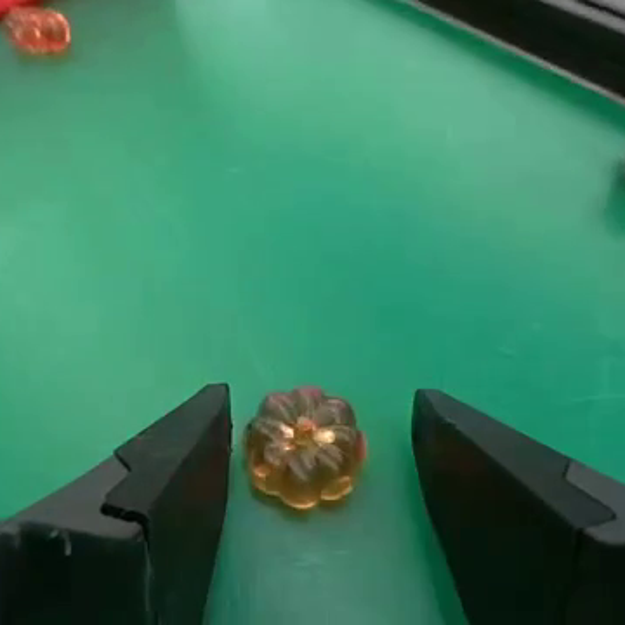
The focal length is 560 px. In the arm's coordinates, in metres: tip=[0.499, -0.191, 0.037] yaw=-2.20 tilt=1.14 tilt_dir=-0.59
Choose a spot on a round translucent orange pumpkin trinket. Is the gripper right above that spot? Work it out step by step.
Round translucent orange pumpkin trinket: at (302, 447)
Where the gripper would land: (325, 413)
Offset right in the image ≈ -0.006 m
Offset up in the image ≈ -0.008 m
Image right, in the arm's axes = (cos(yaw), sin(yaw)) = (cos(-2.20), sin(-2.20)) = (-0.589, -0.808)
Image up, in the arm's axes = (-sin(yaw), cos(yaw)) = (0.808, -0.589)
Move = offset right × image right + offset up × image up = -0.006 × (-0.589, -0.808) + (-0.008) × (0.808, -0.589) = (-0.003, 0.010) m
New position = tip + move = (0.499, -0.191) + (-0.003, 0.010) = (0.496, -0.181) m
Length of the move = √((-0.003)² + 0.010²) = 0.010 m
Lined up (within 0.02 m)? 0.010 < 0.02, so yes
